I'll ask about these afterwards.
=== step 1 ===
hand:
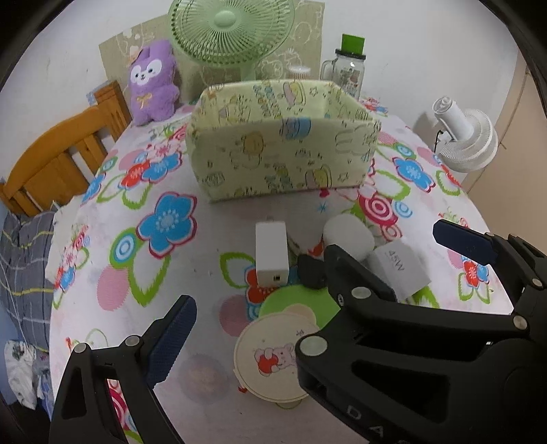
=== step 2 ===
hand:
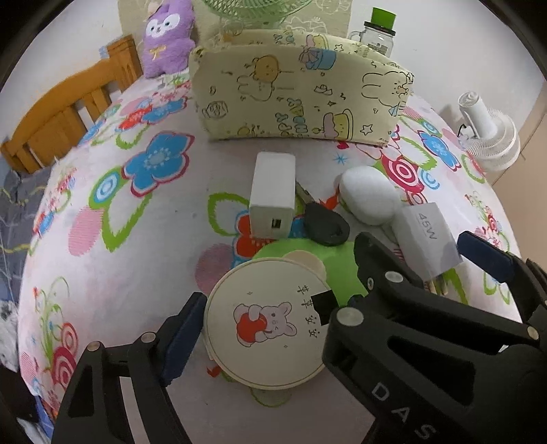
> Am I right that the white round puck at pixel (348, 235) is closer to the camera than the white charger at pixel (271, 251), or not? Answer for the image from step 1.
Nope.
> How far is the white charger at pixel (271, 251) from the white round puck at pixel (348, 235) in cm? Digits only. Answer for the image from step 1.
8.0
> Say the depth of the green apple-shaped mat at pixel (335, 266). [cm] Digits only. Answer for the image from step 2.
12.9
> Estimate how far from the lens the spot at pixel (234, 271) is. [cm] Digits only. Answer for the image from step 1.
19.6
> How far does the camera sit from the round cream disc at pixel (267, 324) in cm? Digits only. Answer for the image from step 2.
10.2
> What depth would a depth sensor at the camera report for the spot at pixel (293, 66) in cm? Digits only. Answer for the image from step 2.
11.9
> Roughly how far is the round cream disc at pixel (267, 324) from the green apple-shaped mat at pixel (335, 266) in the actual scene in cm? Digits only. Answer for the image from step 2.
5.6
